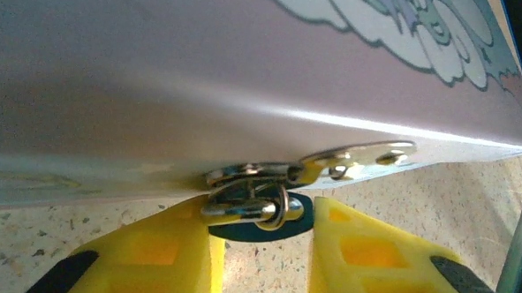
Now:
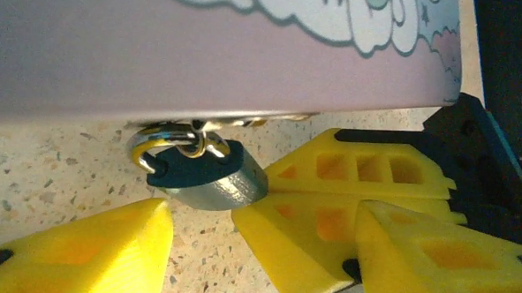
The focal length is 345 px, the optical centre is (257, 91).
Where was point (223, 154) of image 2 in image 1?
moved
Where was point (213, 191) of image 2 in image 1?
moved
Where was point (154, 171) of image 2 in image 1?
moved
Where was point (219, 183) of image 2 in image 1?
moved
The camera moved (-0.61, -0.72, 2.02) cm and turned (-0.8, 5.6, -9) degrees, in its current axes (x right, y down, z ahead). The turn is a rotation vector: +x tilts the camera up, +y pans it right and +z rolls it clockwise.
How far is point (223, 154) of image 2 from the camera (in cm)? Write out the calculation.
Match in image 1: it moved, so can't triangulate
Depth: about 8.0 cm
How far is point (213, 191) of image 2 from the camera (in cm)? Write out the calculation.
Match in image 1: it moved, so can't triangulate
Depth: about 8.2 cm
